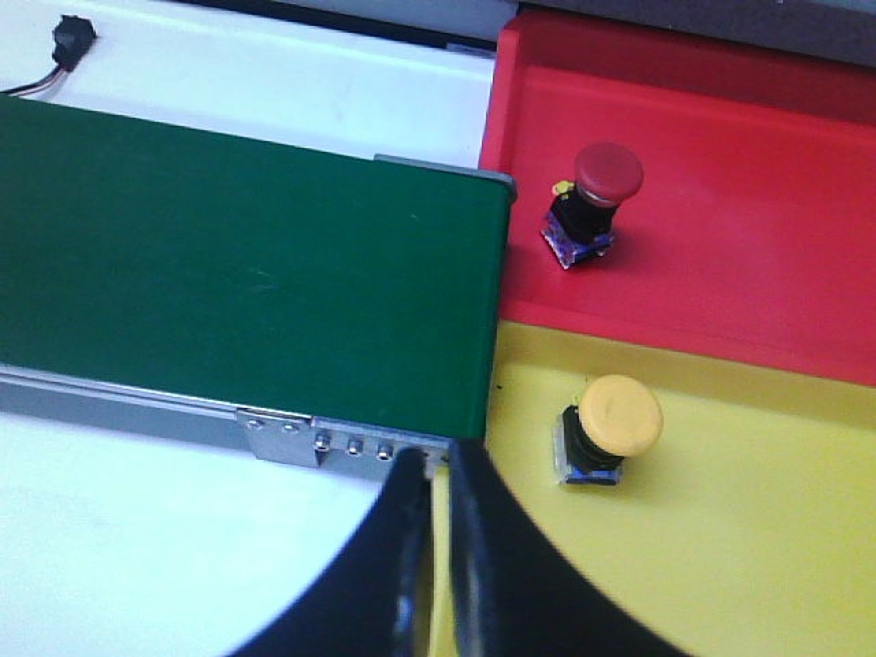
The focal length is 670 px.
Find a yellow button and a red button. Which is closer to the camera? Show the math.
Yellow button: pixel (619, 411), depth ~ 30.8 cm
Red button: pixel (609, 171), depth ~ 36.6 cm
Depths: 30.8 < 36.6
Closer: yellow button
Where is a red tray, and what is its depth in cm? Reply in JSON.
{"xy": [741, 259], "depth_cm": 43.9}
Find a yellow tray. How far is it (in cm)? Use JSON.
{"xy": [731, 539], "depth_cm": 35.3}
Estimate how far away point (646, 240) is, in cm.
44.2
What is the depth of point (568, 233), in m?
0.41
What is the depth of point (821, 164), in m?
0.48
